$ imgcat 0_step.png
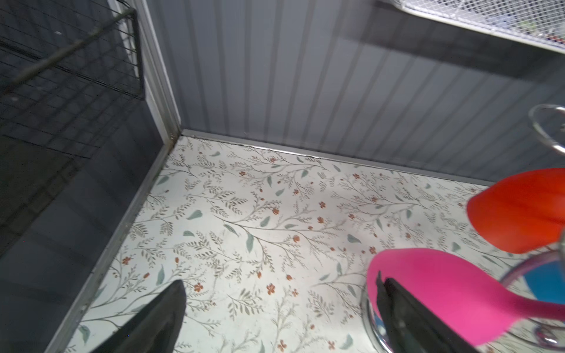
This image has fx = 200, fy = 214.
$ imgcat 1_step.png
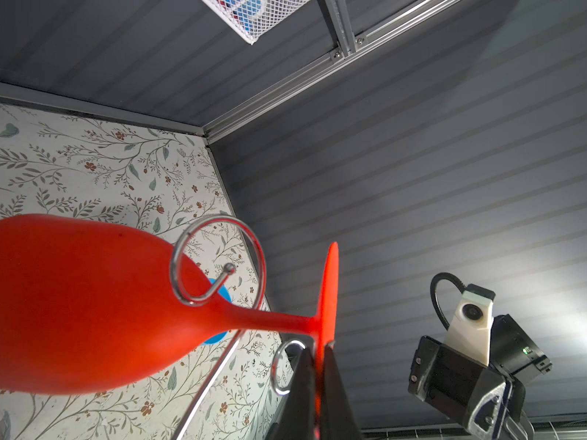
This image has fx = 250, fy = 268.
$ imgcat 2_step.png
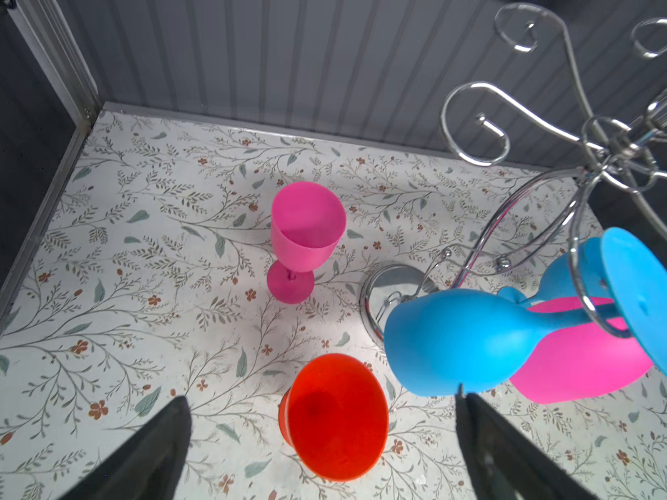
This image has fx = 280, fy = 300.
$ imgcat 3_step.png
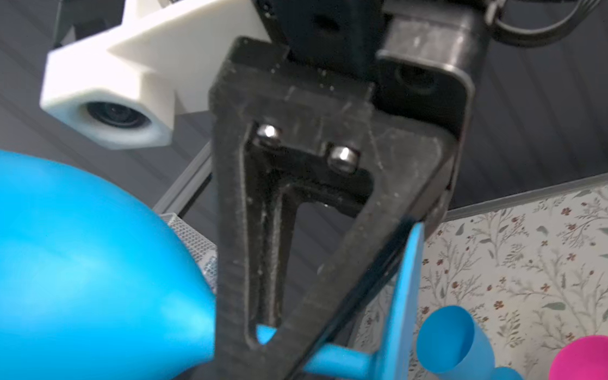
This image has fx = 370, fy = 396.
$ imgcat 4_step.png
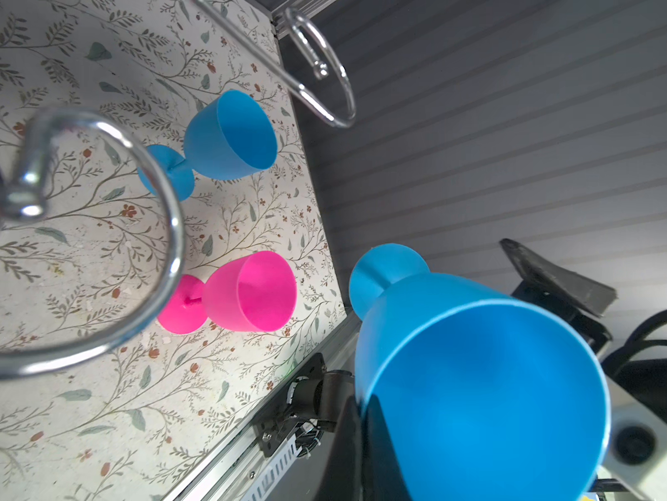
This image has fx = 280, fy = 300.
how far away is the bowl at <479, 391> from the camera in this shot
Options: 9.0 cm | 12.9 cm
12.9 cm
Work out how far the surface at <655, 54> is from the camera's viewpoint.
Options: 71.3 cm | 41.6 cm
41.6 cm
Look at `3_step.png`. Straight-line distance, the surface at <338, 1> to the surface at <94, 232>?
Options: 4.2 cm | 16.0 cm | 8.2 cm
8.2 cm
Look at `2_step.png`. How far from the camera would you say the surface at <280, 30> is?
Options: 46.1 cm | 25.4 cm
46.1 cm
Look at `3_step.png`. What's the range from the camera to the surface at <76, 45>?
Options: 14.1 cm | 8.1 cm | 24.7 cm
14.1 cm
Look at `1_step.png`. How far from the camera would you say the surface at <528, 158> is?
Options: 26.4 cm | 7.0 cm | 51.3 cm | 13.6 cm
51.3 cm
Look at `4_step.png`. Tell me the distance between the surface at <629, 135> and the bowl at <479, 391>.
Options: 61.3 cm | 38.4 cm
61.3 cm
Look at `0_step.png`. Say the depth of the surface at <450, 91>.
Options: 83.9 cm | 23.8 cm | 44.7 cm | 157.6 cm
44.7 cm
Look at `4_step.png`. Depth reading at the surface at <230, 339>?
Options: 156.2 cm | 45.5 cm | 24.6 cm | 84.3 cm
45.5 cm
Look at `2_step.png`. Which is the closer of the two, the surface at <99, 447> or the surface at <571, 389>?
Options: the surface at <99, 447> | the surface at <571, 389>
the surface at <571, 389>
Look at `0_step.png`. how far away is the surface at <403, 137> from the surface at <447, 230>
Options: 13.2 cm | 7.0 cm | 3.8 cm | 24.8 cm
24.8 cm
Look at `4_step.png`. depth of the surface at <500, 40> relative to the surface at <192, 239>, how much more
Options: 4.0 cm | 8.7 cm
8.7 cm
